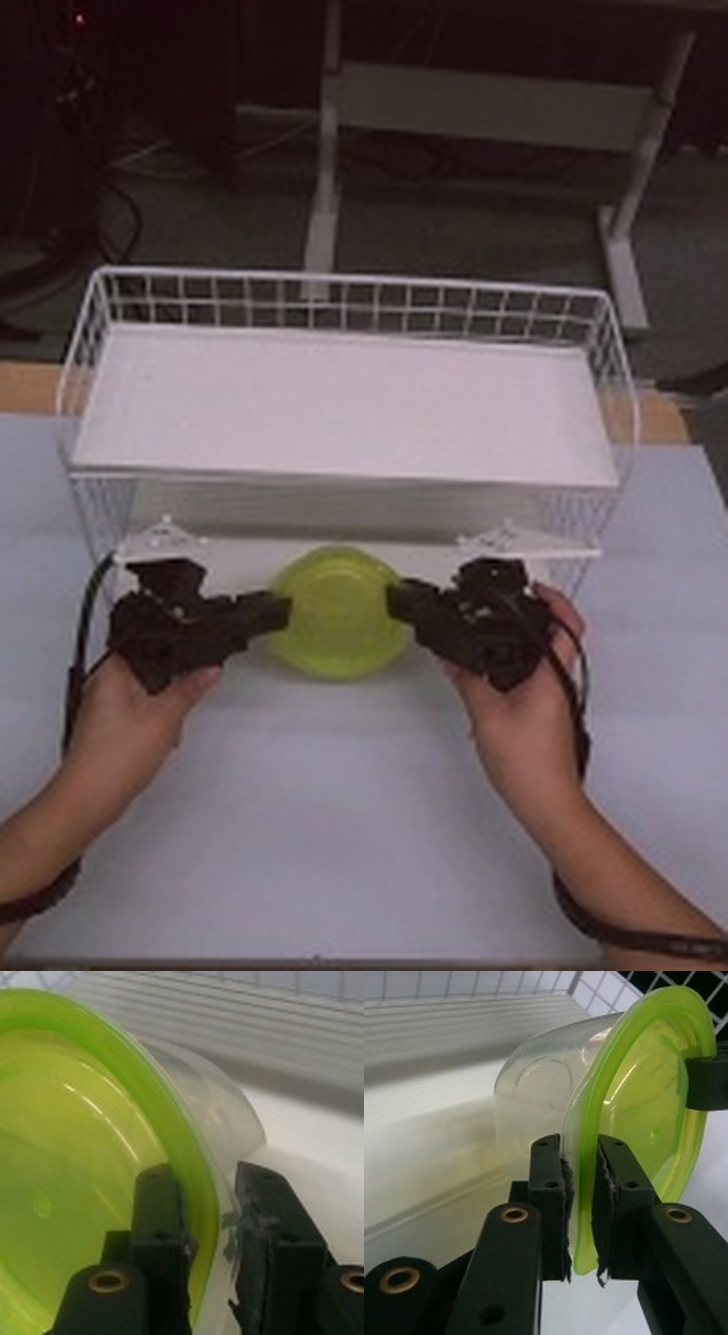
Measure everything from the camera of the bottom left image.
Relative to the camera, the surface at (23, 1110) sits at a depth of 139 mm.
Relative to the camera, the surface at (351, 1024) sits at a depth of 263 mm.
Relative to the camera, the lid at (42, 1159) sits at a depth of 140 mm.
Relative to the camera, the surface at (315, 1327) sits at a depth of 75 mm.
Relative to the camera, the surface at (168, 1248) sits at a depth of 75 mm.
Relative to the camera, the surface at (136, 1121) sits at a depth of 123 mm.
